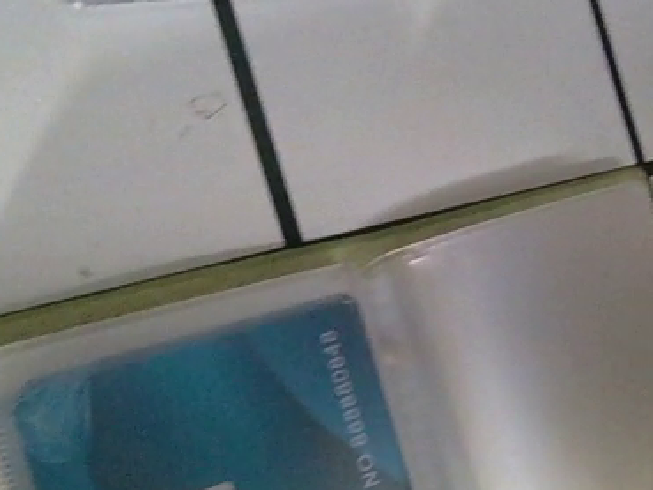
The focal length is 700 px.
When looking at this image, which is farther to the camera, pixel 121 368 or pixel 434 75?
pixel 434 75

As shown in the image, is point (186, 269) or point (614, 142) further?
point (614, 142)

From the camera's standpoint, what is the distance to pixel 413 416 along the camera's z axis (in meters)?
0.121

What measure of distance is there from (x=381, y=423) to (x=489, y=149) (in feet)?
0.230

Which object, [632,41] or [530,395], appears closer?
[530,395]

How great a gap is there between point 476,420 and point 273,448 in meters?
0.040

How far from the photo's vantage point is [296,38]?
5.58 inches

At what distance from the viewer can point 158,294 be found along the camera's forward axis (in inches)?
4.55

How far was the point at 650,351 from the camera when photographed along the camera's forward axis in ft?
0.488

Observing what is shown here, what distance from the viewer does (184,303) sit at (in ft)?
0.372

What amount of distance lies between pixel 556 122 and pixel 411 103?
0.133ft

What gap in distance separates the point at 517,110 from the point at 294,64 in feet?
0.179

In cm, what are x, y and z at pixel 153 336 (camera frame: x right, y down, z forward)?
(-2.6, 1.4, 10.9)

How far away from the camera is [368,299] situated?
123mm

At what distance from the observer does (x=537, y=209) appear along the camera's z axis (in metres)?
0.143

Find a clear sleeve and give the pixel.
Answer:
[544,347]

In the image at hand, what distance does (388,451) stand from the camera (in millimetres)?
117

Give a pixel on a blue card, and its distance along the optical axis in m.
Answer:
(190, 489), 0.104 m

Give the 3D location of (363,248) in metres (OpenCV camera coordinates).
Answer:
(0.007, 0.001, 0.132)
